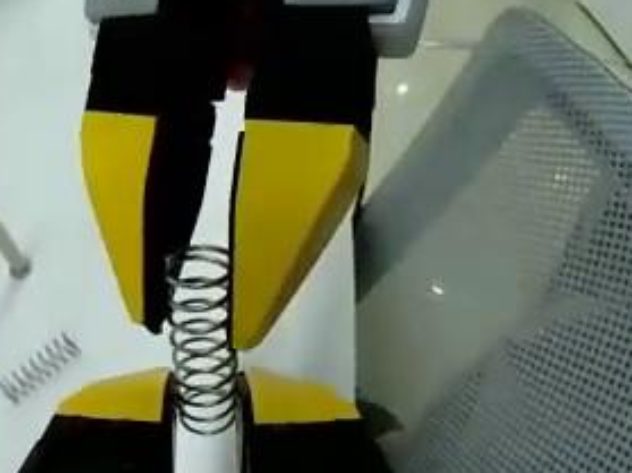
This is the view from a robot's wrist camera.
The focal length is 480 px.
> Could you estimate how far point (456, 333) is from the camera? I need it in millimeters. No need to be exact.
273 millimeters
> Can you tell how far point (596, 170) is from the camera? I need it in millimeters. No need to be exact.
186 millimeters
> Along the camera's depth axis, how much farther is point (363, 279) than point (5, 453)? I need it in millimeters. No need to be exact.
140 millimeters
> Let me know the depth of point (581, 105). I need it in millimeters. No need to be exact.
186 millimeters
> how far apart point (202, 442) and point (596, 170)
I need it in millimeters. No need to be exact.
223 millimeters
